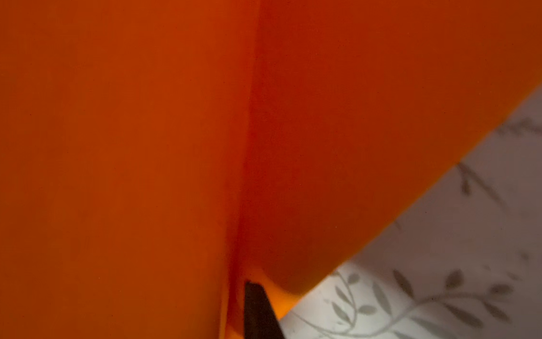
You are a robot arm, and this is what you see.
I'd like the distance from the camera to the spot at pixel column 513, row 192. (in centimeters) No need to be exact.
6 cm
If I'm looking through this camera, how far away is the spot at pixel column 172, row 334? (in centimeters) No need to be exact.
7 cm
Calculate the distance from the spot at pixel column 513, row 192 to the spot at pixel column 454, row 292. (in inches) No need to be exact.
1 in
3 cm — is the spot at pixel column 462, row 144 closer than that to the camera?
No
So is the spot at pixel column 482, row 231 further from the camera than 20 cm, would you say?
No
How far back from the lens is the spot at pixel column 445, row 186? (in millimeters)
73 mm
